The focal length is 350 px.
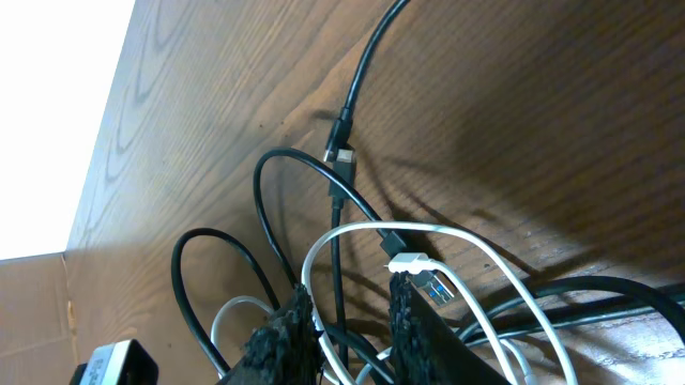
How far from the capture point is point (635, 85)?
0.11 meters

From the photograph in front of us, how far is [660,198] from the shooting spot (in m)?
0.10

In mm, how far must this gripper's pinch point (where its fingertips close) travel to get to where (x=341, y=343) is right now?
109

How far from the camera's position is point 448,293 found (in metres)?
0.15

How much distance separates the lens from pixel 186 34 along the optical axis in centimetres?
33.4

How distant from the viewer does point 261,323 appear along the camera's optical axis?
26.2 cm

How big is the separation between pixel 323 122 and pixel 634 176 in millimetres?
146

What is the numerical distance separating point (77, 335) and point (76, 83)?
618 mm

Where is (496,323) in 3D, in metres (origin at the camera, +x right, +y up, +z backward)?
(0.065, -0.055, -0.142)

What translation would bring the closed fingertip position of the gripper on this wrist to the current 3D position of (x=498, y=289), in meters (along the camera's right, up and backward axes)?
(0.065, -0.005, -0.045)

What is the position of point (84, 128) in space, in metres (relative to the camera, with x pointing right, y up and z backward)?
(-0.430, 0.105, -0.580)

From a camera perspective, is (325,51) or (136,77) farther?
(136,77)

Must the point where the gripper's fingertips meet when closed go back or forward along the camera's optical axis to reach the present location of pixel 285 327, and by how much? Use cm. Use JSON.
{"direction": "back", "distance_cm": 2.0}

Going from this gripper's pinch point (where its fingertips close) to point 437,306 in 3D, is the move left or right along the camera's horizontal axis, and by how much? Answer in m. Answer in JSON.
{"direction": "right", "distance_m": 0.045}

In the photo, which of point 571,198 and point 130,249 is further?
point 130,249

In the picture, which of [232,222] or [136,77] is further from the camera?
[136,77]

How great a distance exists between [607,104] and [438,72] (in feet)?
0.21

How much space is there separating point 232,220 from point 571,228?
9.28 inches

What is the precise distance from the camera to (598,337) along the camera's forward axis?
117mm

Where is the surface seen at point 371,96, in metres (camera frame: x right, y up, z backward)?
(0.017, 0.049, -0.181)

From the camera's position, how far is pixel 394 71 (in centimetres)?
17.1

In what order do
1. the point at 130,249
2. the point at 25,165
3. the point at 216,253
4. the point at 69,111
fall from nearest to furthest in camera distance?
the point at 216,253, the point at 130,249, the point at 69,111, the point at 25,165

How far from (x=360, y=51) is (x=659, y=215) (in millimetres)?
144

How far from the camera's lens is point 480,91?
0.467 feet

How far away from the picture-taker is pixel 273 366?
6.2 centimetres

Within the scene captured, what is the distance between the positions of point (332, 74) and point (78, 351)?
96.8 cm

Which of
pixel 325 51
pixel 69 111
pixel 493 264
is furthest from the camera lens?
pixel 69 111
